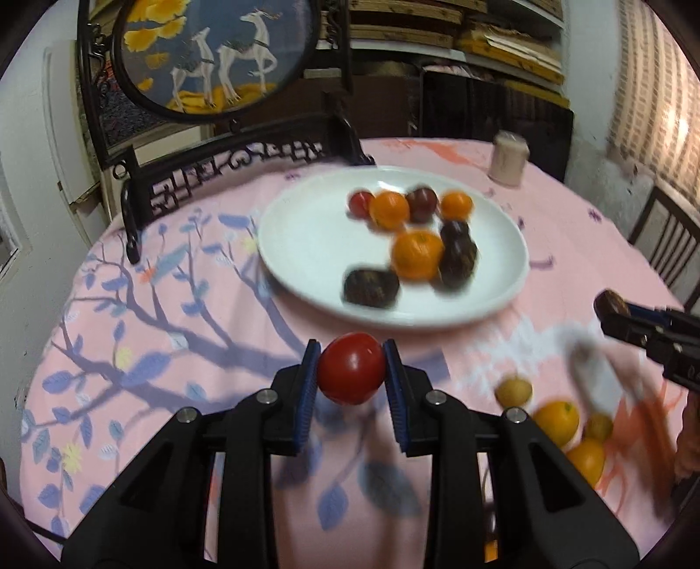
How far is the spot at pixel 332,120 from me, looking through this camera? Reply in plain English.
39.0 centimeters.
How far is the spot at pixel 514,204 from me, looking through this camera? Reply in plain English.
34.1 centimeters.
How far is the spot at pixel 195,234 from me, looking through this camera? Reply in plain English.
28.2 centimeters.
How far is the spot at pixel 300,264 from me, looking through this camera? Reply in plain English.
23.1 centimeters.
How far is the spot at pixel 328,358 from me, looking through this camera? Reply in plain English.
10.2 centimeters.
